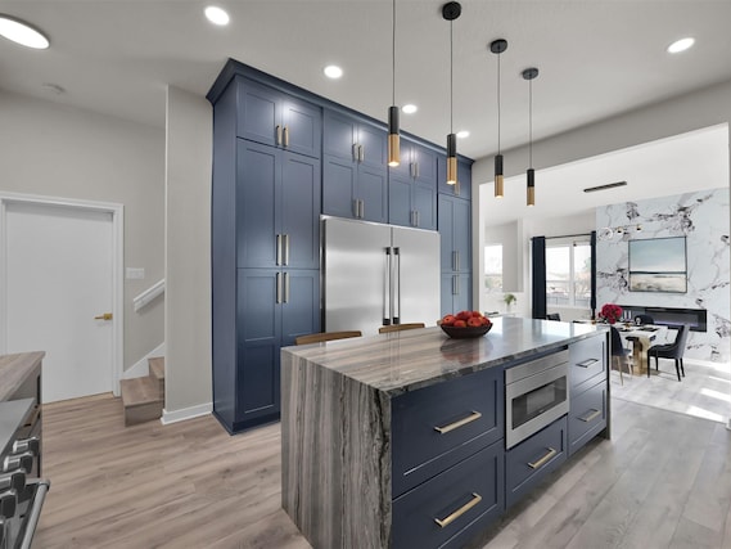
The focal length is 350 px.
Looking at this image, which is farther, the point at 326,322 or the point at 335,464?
the point at 326,322

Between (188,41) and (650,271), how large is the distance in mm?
7510

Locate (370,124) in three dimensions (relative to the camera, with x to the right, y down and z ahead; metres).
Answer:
(0.06, -1.57, 3.69)

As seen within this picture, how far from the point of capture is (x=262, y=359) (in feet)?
9.66

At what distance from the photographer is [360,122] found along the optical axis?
362 centimetres

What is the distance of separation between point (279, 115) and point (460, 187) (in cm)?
266

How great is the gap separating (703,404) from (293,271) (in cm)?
424

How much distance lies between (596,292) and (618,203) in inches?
70.2

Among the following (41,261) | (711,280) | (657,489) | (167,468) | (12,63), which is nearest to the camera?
(657,489)

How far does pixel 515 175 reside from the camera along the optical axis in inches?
172

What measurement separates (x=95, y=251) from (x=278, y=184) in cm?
219

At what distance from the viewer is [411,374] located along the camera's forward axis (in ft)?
4.36

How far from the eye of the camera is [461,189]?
479cm

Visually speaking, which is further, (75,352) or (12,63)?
(75,352)

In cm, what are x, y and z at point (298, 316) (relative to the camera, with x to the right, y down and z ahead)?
(-58, 37, 312)

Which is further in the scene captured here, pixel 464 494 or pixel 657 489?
pixel 657 489

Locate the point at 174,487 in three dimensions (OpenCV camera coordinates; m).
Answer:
(-1.11, 1.25, 2.11)

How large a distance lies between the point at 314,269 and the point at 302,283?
17 cm

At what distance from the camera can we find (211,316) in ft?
10.7

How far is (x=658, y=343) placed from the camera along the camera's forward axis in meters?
5.26

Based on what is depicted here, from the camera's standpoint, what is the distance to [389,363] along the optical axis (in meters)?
1.52

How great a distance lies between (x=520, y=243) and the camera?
8771mm

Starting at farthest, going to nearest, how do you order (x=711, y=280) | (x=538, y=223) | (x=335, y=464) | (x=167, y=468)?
(x=538, y=223), (x=711, y=280), (x=167, y=468), (x=335, y=464)
